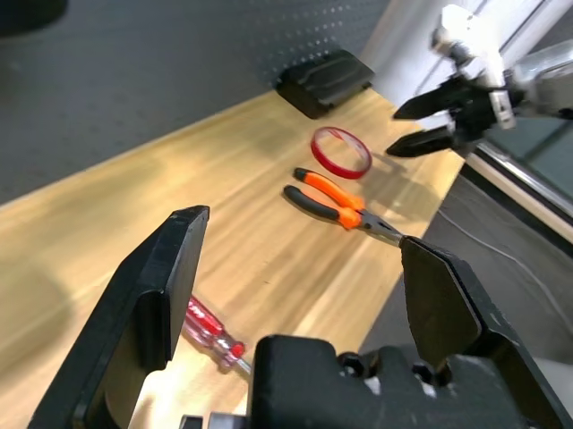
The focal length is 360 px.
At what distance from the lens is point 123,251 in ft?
0.988

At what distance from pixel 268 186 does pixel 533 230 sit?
2020 millimetres

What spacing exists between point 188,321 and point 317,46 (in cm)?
44.4

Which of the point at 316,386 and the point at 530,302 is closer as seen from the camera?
the point at 316,386

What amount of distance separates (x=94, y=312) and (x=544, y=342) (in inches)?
72.06

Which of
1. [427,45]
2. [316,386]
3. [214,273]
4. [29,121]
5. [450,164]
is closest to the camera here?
[316,386]

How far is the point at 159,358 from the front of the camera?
3.43 inches

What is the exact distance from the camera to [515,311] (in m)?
1.486

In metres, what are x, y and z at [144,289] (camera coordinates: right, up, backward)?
(-0.030, -0.015, -0.078)

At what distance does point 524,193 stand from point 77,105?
2183 mm

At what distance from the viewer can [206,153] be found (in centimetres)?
39.8

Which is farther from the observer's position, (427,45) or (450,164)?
(427,45)

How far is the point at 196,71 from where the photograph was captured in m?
0.341

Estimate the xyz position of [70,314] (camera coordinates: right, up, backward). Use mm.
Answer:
(-154, -70, -258)

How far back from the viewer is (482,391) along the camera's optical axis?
0.062 m

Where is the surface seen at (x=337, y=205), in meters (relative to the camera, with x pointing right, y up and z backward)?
(0.064, 0.015, -0.415)

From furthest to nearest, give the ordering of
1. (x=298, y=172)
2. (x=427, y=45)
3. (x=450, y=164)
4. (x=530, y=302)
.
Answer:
1. (x=530, y=302)
2. (x=427, y=45)
3. (x=450, y=164)
4. (x=298, y=172)

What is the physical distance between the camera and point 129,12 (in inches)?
9.57

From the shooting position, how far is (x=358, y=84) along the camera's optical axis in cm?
57.9

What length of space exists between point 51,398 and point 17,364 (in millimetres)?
227

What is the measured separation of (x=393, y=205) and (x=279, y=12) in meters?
0.265

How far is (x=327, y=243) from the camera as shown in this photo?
37.5 cm

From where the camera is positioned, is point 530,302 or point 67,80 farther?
point 530,302
